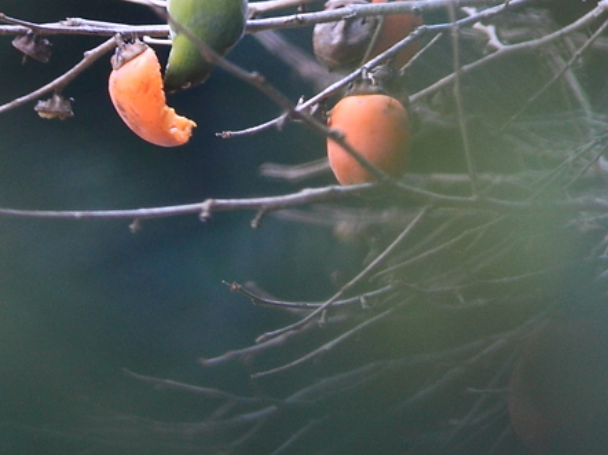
1. Report the depth value at the small round fruit at <145, 98>.
24.2 inches
2. What's the straight distance from the spot at pixel <358, 399> over to the small round fruit at <145, 98>?
11.6 inches
3. Which of the two, the spot at pixel <556, 305> or the spot at pixel <61, 388>, is further from the camera?
The spot at pixel <61, 388>
4. From where this photo was taken, how far away is the spot at pixel <548, 297>?
27.8 inches
5. I'd like the distance from the camera to the spot at pixel <358, 399>.
30.9 inches
